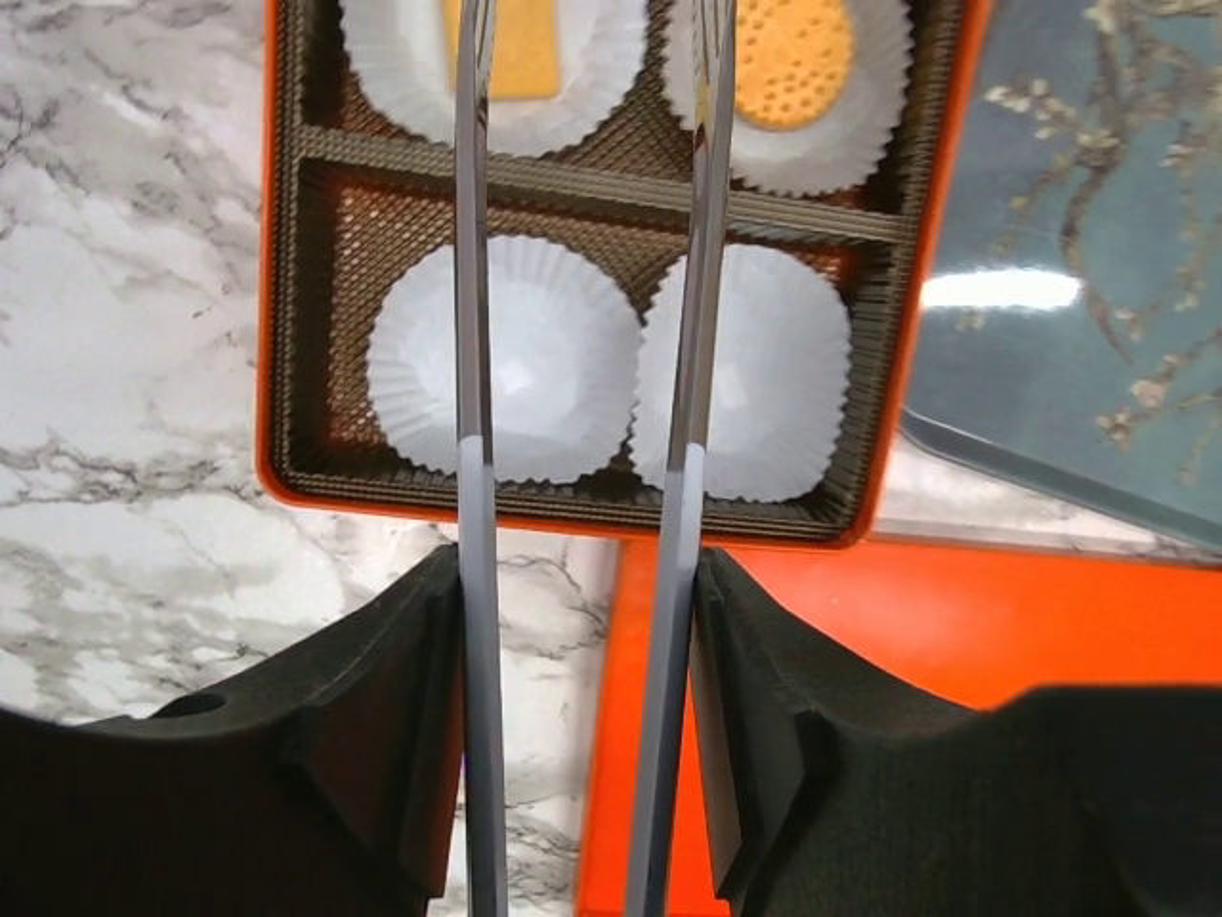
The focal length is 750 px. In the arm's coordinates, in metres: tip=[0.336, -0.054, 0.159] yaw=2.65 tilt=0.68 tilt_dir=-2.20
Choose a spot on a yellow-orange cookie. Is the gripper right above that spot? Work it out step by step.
Yellow-orange cookie: at (795, 42)
Spot straight below the gripper: (557, 451)
Gap right in the picture ≈ 0.081 m
Gap up in the picture ≈ 0.139 m
Picture right, in the arm's axes = (cos(yaw), sin(yaw)) = (cos(2.65), sin(2.65)) = (-0.882, 0.472)
Picture up, in the arm's axes = (-sin(yaw), cos(yaw)) = (-0.472, -0.882)
Move = gap right × picture right + gap up × picture up = 0.081 × (-0.882, 0.472) + 0.139 × (-0.472, -0.882) = (-0.137, -0.084) m
New position = tip + move = (0.336, -0.054) + (-0.137, -0.084) = (0.199, -0.138) m
Length of the move = √((-0.137)² + (-0.084)²) = 0.161 m
Lined up (within 0.02 m)? 0.161 ≥ 0.02, so no
